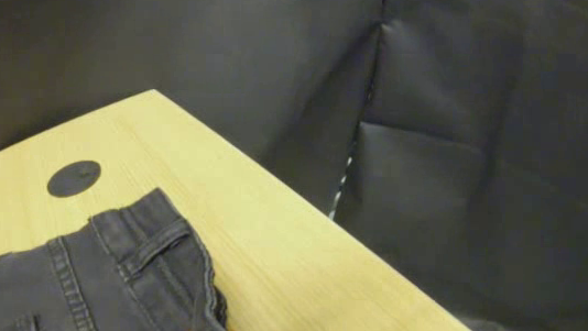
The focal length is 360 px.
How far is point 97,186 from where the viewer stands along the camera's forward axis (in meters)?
0.294

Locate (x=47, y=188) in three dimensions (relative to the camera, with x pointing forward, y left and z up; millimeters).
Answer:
(290, 232, -18)

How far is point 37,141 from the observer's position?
1.214 ft

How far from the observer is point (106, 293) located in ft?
0.612

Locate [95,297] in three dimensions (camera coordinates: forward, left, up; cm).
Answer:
(18.2, 11.8, -9.0)

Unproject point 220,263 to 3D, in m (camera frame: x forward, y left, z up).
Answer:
(0.224, 0.046, -0.072)

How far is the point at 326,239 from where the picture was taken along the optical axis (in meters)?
0.244

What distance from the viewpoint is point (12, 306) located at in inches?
6.48

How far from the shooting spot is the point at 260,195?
0.932 ft

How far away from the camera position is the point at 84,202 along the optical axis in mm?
273

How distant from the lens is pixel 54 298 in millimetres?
176

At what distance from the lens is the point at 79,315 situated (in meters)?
0.169
